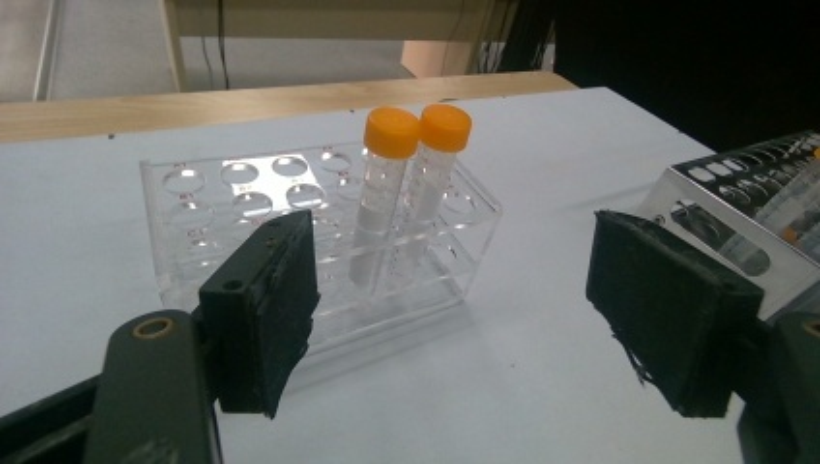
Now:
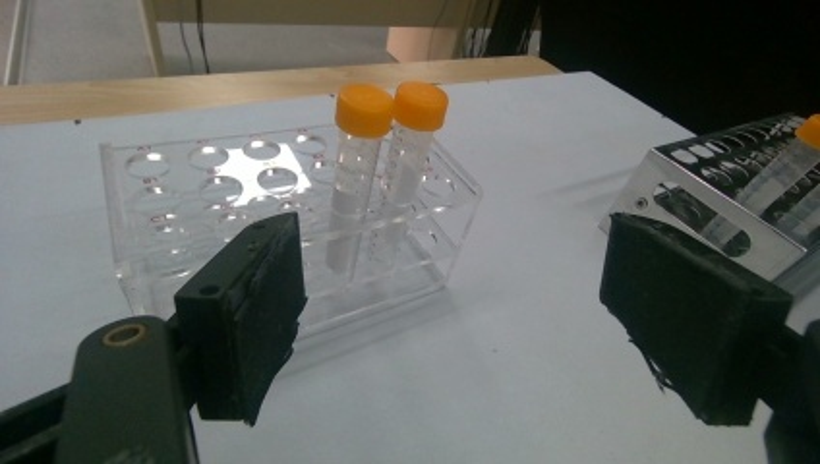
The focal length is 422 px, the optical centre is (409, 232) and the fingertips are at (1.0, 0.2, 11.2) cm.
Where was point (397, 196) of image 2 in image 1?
[419, 213]
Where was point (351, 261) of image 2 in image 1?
[373, 276]
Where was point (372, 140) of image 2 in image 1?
[398, 160]
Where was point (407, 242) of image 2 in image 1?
[427, 258]
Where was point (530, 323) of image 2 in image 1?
[547, 339]
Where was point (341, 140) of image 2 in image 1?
[368, 159]
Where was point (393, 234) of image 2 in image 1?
[414, 250]
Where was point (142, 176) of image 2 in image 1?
[178, 192]
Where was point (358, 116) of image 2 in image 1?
[386, 138]
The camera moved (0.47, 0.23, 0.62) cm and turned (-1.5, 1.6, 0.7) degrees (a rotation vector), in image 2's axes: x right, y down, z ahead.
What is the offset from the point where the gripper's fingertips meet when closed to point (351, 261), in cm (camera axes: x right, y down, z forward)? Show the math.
Same point in image 1: (373, 276)
Lens distortion: small
With the camera's turn undone = (373, 276) rotated by (1.5, -1.6, -0.7) degrees = (362, 265)
Shift in x = 362 - 351 = 11 px
Pixels from centre = 362 - 409 = -47 px
Depth = (focal length · move right - pixels from centre · move ahead) / shift = (422 · 0.47 - (-47) · 0.62) / 11 = (198.34 - (-29.14)) / 11 = 227.48 / 11 = 20.7 cm
Right of the camera = (x - centre x) · depth / focal length = (351 - 409) · 20.7 / 422 = -2.8 cm
Down from the camera = (y - centre y) · depth / focal length = (261 - 232) · 20.7 / 422 = 1.4 cm
Offset = (right, down, depth) - fingertips = (-2.8, 1.4, 20.7) - (1.0, 0.2, 11.2) = (-3.8, 1.2, 9.5) cm
Between the fingers? no
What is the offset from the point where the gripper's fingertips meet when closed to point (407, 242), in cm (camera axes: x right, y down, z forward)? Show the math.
Same point in image 1: (427, 258)
Lens distortion: small
With the camera's turn undone = (427, 258) rotated by (1.5, -1.6, -0.7) degrees = (415, 247)
Shift in x = 415 - 407 = 8 px, too small to triangulate
Estimated depth ≈ 24.0 cm
Right of the camera = (x - centre x) · depth / focal length = (407 - 409) · 24.0 / 422 = -0.1 cm
Down from the camera = (y - centre y) · depth / focal length = (242 - 232) · 24.0 / 422 = 0.6 cm
Offset = (right, down, depth) - fingertips = (-0.1, 0.6, 24.0) - (1.0, 0.2, 11.2) = (-1.1, 0.4, 12.8) cm
Between the fingers? no
